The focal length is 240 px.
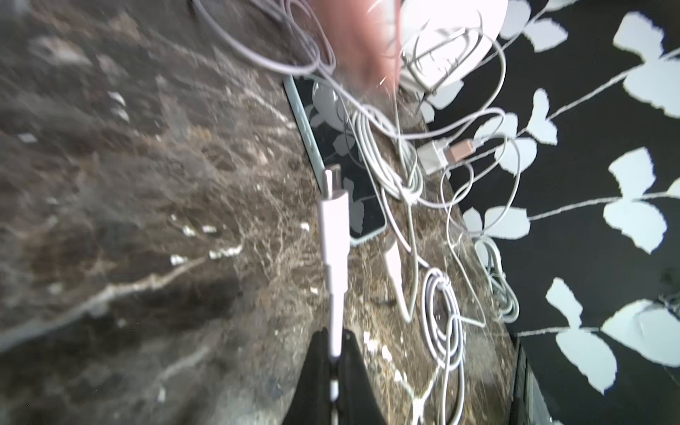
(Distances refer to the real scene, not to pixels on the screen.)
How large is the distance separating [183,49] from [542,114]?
0.67 metres

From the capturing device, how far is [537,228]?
0.52 metres

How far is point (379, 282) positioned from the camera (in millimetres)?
210

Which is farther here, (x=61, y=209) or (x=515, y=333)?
(x=515, y=333)

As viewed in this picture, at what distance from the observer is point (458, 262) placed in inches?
15.52

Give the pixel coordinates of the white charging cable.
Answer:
(334, 235)

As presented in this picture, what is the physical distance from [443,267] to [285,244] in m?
0.28

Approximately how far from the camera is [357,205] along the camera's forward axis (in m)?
0.21

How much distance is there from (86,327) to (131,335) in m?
0.01

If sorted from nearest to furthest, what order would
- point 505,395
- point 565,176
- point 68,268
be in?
point 68,268, point 505,395, point 565,176

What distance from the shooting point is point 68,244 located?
0.263 ft

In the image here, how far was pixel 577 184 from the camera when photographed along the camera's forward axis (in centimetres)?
48.0

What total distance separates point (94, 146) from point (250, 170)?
6.8 centimetres

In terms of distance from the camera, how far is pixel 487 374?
0.32m

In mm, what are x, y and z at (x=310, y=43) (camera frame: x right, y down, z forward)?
(-23, -150, 235)

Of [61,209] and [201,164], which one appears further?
[201,164]

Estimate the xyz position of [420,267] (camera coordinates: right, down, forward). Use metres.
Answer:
(0.102, 0.069, 0.282)

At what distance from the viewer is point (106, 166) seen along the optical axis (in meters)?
0.09
